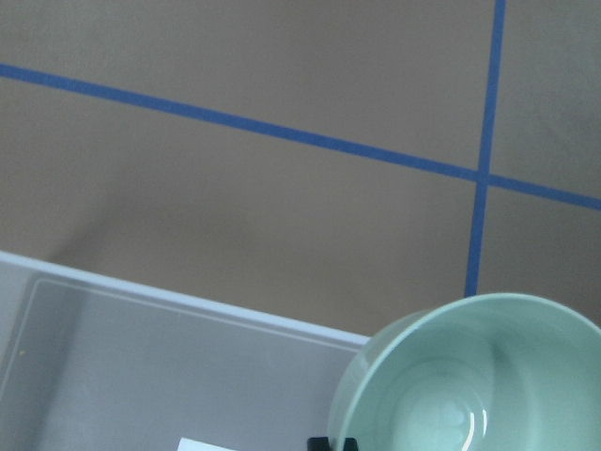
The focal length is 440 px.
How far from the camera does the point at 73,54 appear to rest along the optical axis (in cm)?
32.6

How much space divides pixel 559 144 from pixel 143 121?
13.63 inches

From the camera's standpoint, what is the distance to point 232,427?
30.8cm

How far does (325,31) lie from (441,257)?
0.680 feet

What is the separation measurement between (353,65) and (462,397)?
10.28 inches

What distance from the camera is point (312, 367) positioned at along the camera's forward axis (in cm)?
32.2

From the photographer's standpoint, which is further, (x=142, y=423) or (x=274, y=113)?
(x=274, y=113)

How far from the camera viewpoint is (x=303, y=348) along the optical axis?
1.058 feet

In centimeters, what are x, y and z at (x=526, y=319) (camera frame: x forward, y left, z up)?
(19.7, -10.2, -4.2)

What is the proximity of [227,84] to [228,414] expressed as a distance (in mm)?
246

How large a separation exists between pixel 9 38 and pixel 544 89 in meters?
0.43

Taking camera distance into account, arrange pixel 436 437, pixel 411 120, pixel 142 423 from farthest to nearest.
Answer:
pixel 411 120, pixel 142 423, pixel 436 437

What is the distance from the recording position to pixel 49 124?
317 millimetres

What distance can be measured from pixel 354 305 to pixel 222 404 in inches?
4.70

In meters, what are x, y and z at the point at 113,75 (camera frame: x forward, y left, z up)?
(0.328, 0.141, 0.115)

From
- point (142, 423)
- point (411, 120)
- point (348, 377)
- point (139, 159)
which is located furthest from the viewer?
point (411, 120)

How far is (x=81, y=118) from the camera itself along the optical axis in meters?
0.32

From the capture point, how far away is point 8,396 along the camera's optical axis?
289 mm

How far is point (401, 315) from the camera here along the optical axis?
0.34 meters

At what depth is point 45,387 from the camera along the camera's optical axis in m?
0.29

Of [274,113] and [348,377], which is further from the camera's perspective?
[274,113]

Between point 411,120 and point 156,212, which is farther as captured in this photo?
point 411,120

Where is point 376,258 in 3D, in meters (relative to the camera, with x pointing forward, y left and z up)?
(0.342, -0.059, -0.024)
